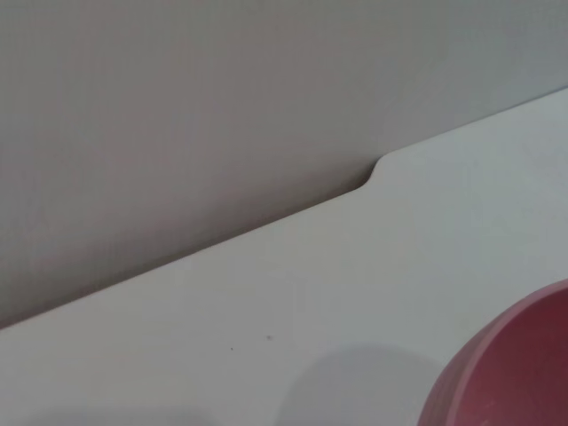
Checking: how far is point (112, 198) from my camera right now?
about 325 millimetres
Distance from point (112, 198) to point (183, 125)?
about 61 millimetres
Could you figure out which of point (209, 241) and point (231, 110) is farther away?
point (209, 241)
